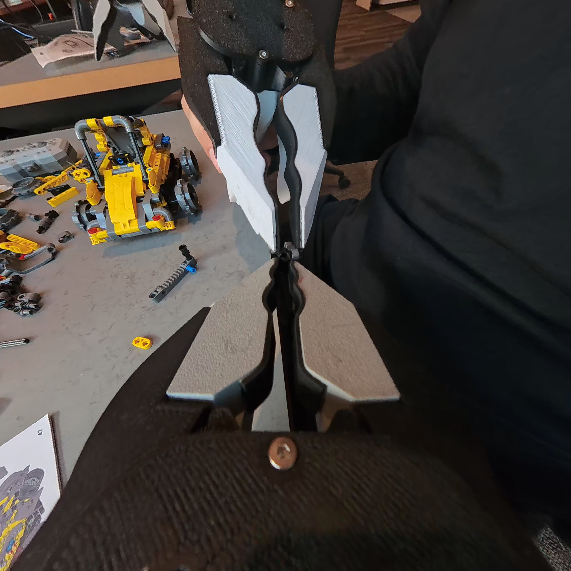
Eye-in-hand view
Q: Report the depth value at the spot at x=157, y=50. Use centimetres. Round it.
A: I'd say 48 centimetres.
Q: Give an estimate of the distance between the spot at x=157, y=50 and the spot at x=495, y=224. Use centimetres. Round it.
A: About 68 centimetres, straight-line.
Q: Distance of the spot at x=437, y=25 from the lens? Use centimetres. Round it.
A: I'd estimate 23 centimetres.
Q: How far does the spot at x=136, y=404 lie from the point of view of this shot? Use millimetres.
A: I'd estimate 62 millimetres.
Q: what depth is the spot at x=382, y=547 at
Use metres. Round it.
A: 0.04 metres, roughly.
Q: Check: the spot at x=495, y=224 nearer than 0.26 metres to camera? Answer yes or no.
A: yes
